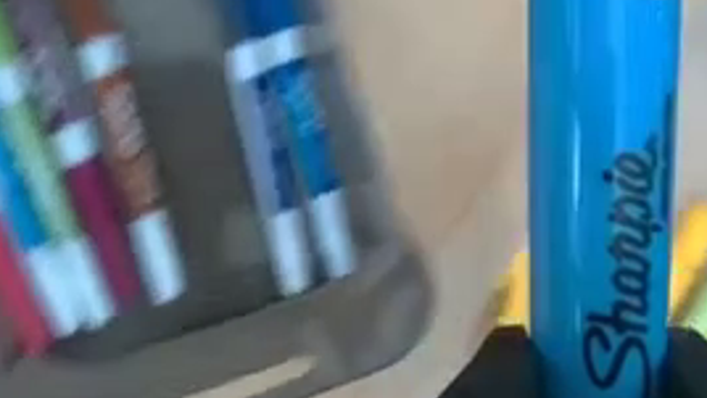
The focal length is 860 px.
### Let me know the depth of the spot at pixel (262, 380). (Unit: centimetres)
About 33.2cm.

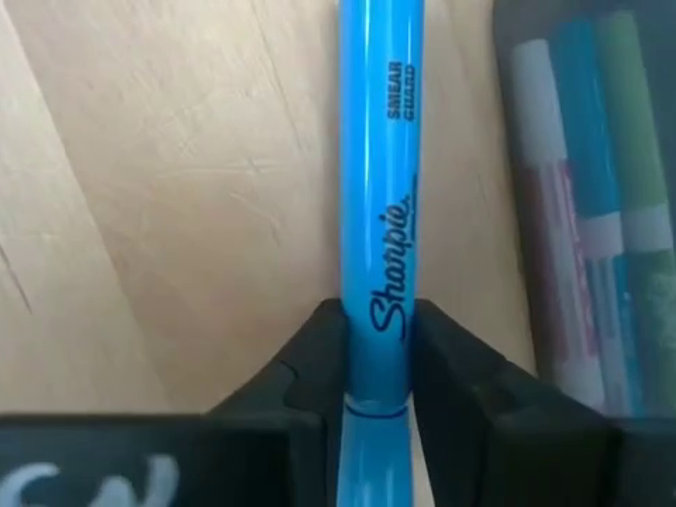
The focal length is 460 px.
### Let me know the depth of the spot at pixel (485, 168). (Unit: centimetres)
About 10.1cm.

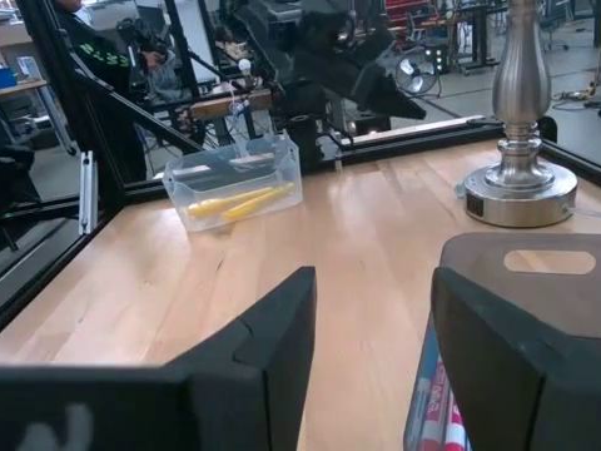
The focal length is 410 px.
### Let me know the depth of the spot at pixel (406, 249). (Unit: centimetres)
About 40.4cm.

